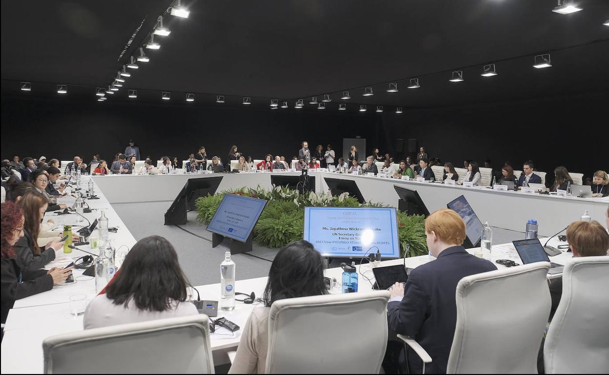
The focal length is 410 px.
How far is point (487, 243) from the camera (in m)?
3.207
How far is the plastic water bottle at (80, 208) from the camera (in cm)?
487.9
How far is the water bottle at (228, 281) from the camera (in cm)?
209.4
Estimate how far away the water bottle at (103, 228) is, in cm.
317.0
